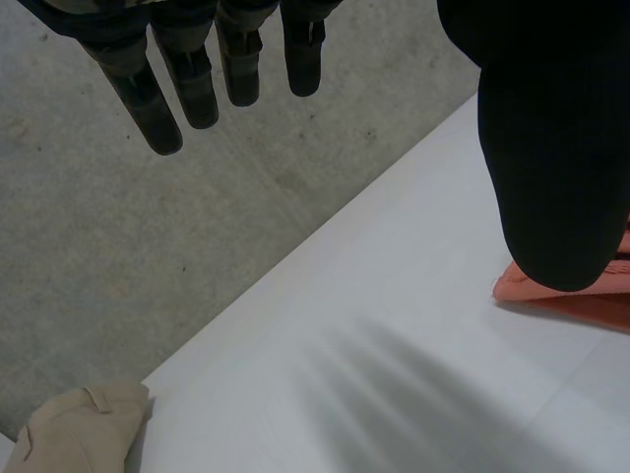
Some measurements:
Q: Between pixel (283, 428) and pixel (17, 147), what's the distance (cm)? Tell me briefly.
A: The real-world distance between pixel (283, 428) and pixel (17, 147) is approximately 55.7cm.
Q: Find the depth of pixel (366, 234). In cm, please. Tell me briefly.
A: The z-distance from the camera to pixel (366, 234) is 54.1cm.
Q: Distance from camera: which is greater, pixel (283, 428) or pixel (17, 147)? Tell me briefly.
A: Of the pair pixel (283, 428) and pixel (17, 147), the one farther out is pixel (17, 147).
